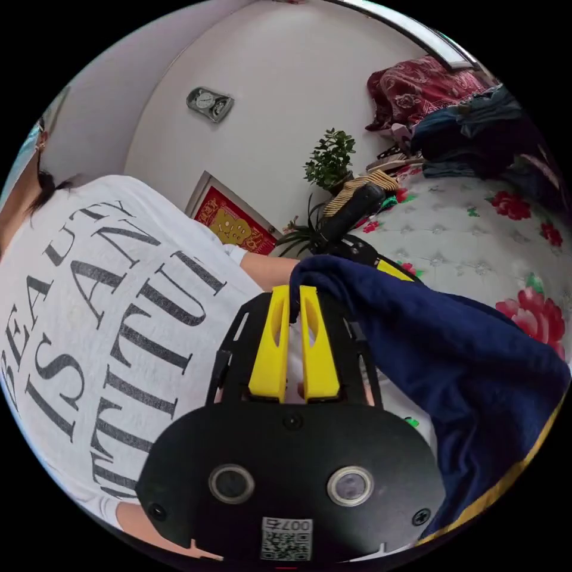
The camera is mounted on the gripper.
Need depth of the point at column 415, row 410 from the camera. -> 0.164 m.
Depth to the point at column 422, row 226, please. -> 0.388 m.
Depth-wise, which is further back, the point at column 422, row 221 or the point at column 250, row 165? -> The point at column 250, row 165.
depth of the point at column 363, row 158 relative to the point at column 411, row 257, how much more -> 0.709 m.
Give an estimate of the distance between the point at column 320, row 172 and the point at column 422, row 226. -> 0.749 m.
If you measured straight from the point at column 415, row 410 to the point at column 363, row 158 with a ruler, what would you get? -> 1.660 m.
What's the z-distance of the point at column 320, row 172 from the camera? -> 0.869 m.
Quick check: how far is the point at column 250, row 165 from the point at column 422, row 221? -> 1.634 m.
